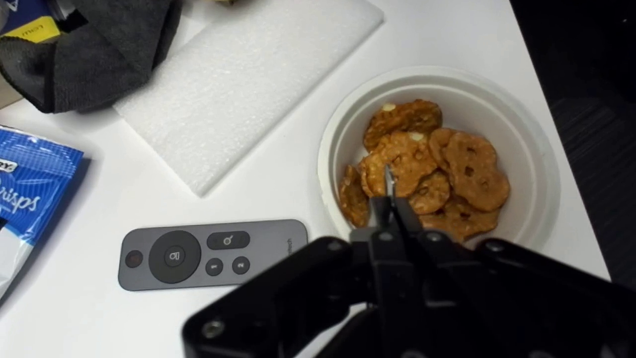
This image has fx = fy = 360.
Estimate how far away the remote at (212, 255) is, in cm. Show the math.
Real span ≈ 4.6 cm
Edge pixels: (211, 224), (214, 285)
Apparent span = √((214 - 211)² + (285 - 224)²) = 61 px
Distance from the camera = focal length · real span / apparent span = 360 · 4.6 / 61 = 27.1 cm
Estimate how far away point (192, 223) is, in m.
0.29
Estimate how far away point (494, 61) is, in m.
0.33
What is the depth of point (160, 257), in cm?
27.4
